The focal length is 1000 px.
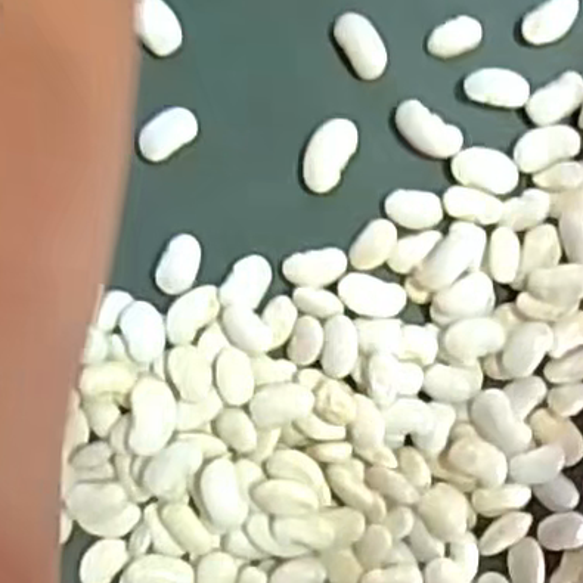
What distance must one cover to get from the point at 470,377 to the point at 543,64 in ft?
0.352

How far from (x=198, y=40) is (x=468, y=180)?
0.099m

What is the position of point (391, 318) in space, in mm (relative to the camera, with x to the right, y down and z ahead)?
(33, 9, 330)

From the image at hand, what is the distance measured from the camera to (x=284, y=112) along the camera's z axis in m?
0.331

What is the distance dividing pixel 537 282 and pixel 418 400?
0.055 m

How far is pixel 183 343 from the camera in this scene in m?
0.333

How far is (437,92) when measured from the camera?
1.065ft

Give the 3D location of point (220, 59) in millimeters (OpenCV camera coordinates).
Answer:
(-23, -76, 329)

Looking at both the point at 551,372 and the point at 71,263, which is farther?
the point at 551,372

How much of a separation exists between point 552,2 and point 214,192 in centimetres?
12.7

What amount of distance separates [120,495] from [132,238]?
85mm

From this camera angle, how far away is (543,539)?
0.337 meters

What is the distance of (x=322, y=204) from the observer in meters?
0.332

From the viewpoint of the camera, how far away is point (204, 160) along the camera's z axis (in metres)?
0.333

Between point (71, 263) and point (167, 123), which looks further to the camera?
point (167, 123)

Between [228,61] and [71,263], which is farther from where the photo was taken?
[228,61]

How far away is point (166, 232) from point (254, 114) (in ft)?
0.160

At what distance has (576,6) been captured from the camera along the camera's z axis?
31.9cm

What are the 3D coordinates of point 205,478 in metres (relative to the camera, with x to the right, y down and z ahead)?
(-0.027, 0.061, 0.327)

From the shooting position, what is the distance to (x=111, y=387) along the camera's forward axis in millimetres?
329

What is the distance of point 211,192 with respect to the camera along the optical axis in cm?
33.4
